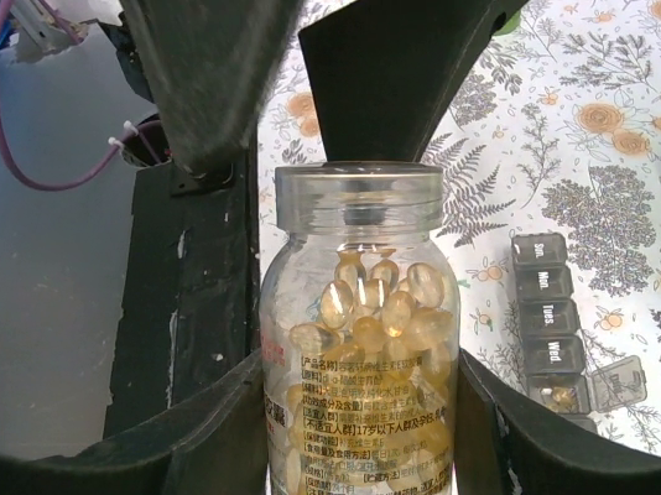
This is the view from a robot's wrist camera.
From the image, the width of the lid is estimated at 15 millimetres.
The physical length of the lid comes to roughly 38 millimetres.
